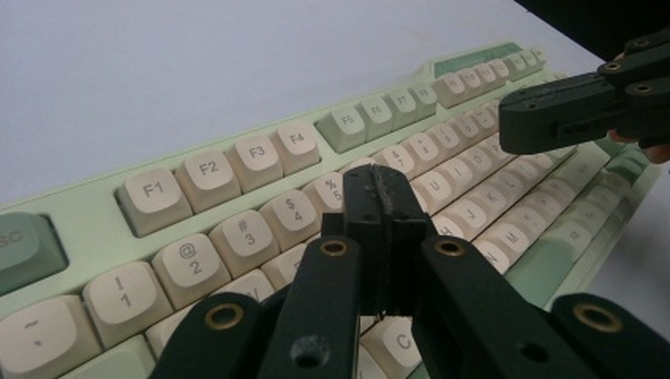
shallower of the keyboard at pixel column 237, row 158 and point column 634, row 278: The keyboard at pixel column 237, row 158.
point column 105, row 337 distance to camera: 8.8 cm.
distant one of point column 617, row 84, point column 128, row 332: Point column 617, row 84.
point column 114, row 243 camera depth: 10.4 cm.
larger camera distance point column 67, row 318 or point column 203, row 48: Point column 203, row 48.
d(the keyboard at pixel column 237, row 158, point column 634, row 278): 23.2 cm.
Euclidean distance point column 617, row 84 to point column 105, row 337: 19.6 cm.
